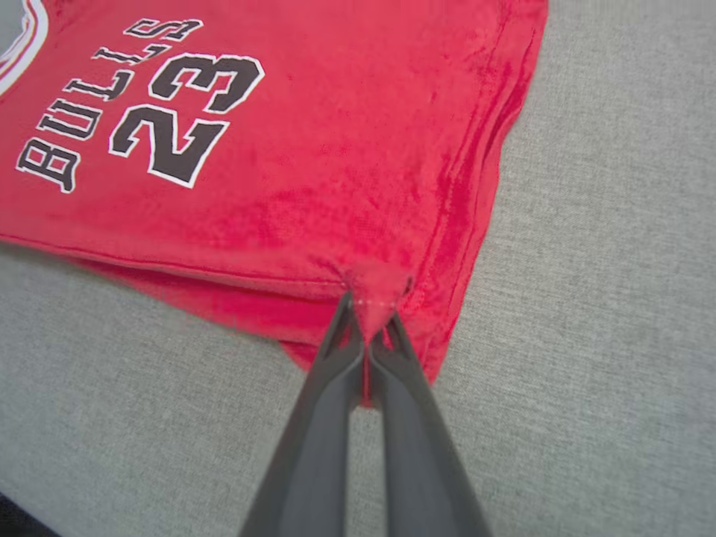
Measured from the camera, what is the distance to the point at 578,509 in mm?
124

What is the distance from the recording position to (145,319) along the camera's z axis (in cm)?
17.7

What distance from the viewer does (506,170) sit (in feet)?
0.566

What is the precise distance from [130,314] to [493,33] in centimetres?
24.7

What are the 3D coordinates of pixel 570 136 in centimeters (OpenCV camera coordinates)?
(10.2, -6.4, 17.6)

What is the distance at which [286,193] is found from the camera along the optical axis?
0.588ft

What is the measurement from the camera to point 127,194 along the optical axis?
0.199 meters

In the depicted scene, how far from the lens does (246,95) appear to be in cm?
20.9

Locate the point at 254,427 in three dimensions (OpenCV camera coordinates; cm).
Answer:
(-4.3, 6.7, 15.2)

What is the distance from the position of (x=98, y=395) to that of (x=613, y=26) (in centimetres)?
33.9

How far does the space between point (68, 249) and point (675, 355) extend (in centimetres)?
28.2

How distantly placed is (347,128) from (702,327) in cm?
17.5

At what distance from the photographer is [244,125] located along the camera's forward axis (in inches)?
7.88

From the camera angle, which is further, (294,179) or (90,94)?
(90,94)

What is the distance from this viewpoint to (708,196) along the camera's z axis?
0.155 m

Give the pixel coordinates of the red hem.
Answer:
(375,286)

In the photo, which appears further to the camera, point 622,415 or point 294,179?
point 294,179

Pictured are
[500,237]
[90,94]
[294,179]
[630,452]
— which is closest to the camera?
[630,452]
